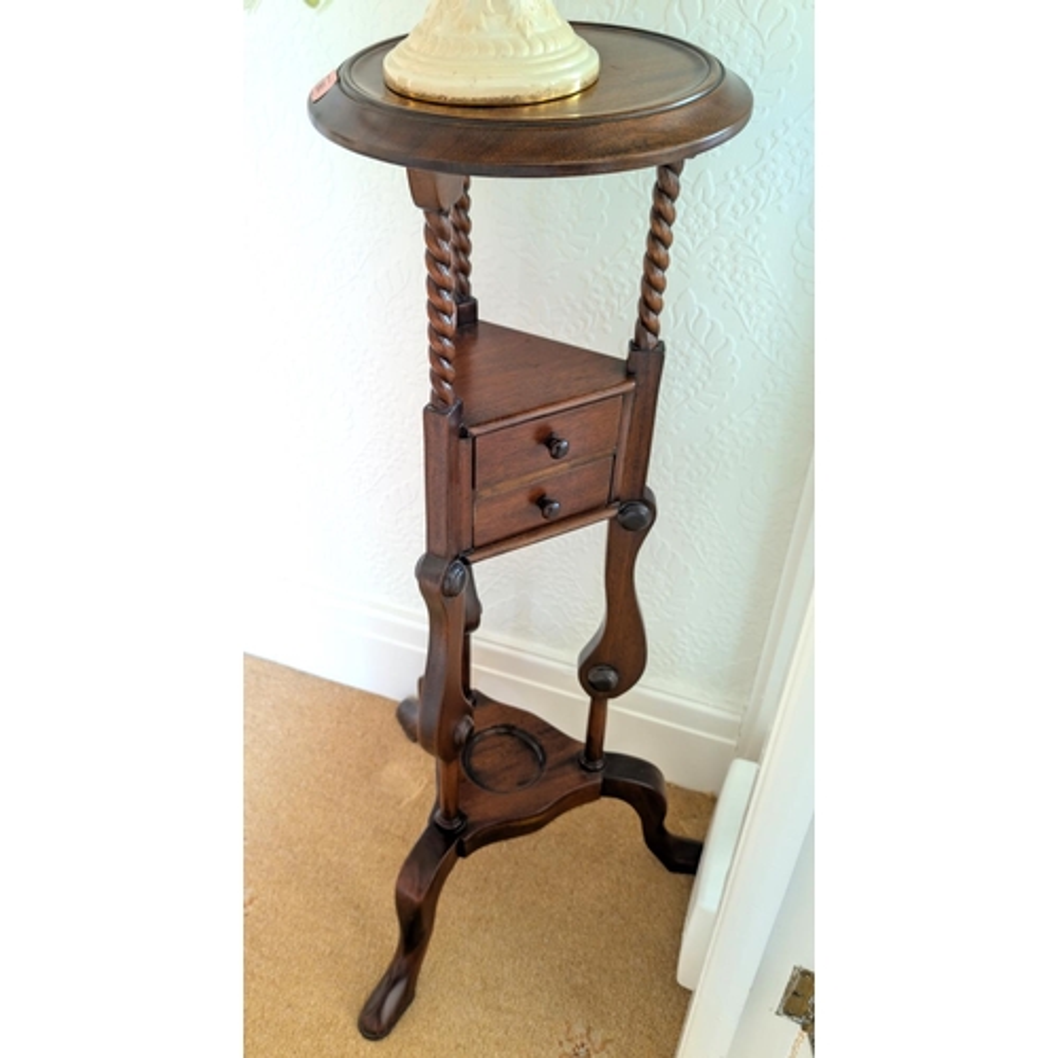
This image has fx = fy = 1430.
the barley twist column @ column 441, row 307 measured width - 20mm
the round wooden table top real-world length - 290mm
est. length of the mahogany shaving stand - 818mm
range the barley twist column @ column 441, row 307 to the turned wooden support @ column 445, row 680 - 338mm
